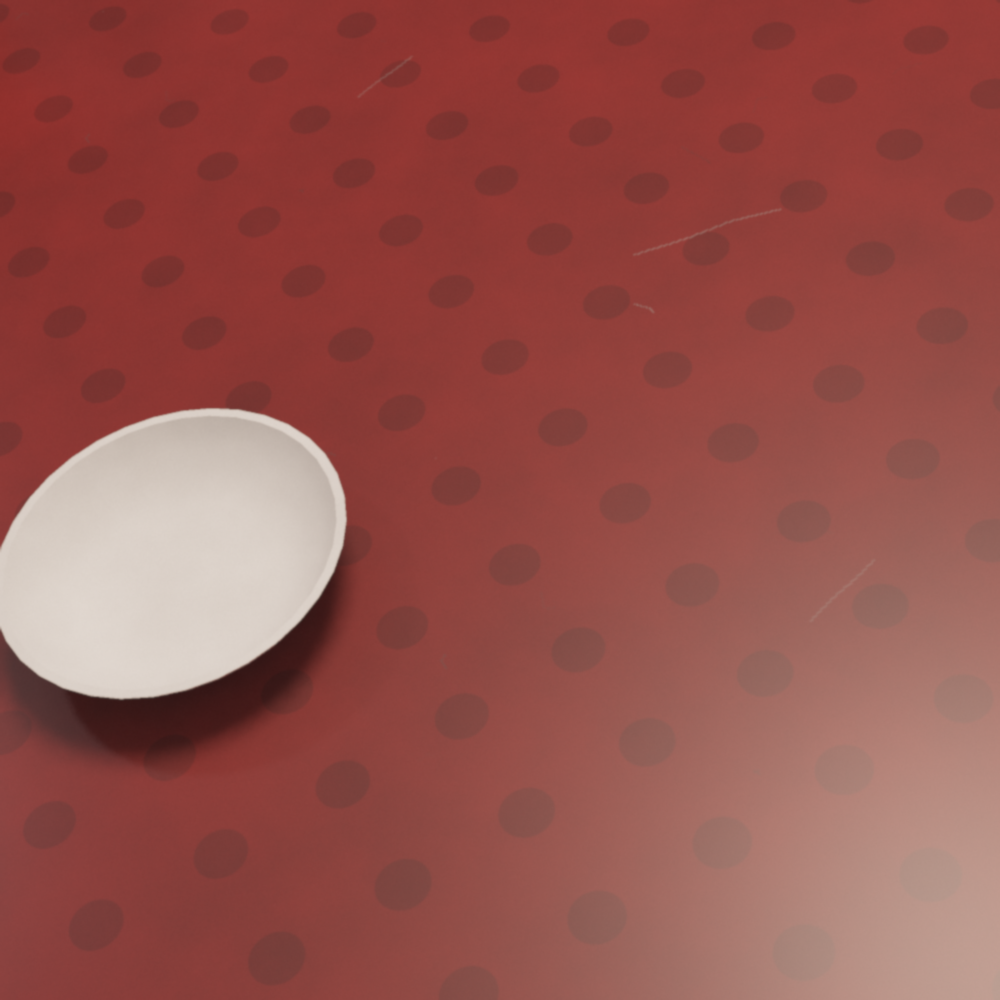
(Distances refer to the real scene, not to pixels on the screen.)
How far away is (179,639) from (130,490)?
0.211 feet

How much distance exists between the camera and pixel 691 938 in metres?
0.565

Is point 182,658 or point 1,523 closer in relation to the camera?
point 182,658

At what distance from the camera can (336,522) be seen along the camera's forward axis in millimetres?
655

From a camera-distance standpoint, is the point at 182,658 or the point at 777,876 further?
the point at 182,658

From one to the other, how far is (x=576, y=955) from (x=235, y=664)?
0.448ft

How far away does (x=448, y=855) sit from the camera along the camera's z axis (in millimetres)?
596

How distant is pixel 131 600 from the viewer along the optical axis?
2.212ft

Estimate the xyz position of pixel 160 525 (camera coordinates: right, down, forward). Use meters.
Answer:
(-0.111, 0.008, 0.692)

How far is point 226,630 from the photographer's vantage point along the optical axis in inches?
25.93

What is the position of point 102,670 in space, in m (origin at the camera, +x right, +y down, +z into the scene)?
(-0.122, 0.052, 0.652)

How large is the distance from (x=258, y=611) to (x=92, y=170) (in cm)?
24.6

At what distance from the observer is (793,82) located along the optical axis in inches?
30.55

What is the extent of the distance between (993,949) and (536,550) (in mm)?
191

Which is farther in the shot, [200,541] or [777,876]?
[200,541]

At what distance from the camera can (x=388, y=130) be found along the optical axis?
80.5 centimetres

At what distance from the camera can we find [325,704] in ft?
2.093

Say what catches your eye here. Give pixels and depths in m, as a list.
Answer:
- bowl (170, 553): 0.684 m
